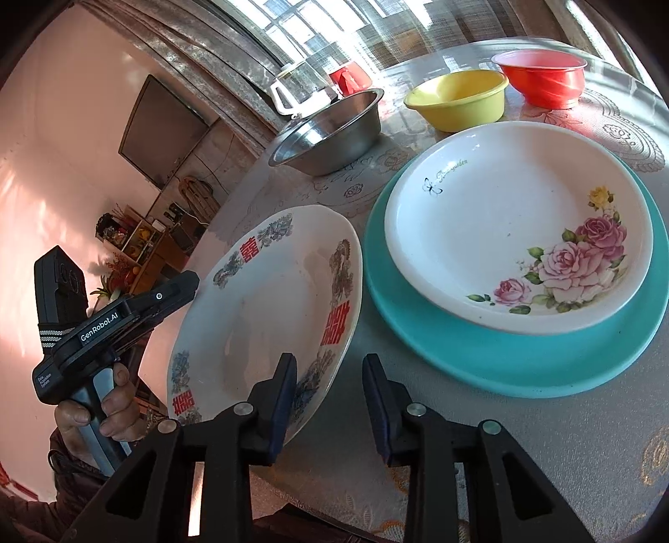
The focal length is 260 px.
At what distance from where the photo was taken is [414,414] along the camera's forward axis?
0.072m

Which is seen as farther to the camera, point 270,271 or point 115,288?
point 115,288

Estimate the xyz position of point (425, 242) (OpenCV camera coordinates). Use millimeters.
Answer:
(51, -26, 128)

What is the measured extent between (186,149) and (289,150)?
5.328ft

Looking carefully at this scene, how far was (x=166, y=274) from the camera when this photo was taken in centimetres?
265.9

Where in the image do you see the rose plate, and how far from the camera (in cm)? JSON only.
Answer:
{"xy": [514, 225], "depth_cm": 10.8}

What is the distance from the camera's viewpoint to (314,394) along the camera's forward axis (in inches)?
3.89

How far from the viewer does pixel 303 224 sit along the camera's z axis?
187 mm

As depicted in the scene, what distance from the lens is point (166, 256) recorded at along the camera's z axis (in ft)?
7.694

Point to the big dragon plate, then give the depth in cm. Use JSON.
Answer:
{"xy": [267, 301], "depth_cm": 20.3}

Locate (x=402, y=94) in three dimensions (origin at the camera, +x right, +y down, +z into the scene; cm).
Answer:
(12.8, -34.5, 33.9)

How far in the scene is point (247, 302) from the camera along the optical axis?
0.221m

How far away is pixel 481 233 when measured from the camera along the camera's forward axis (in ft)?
0.392

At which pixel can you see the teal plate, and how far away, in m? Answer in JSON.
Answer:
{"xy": [522, 363], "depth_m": 0.079}

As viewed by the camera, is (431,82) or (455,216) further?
(431,82)

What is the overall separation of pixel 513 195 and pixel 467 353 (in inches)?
3.97

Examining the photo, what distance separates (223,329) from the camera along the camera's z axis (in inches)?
8.59

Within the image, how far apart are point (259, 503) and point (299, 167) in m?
0.328

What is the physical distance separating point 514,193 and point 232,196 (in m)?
0.595
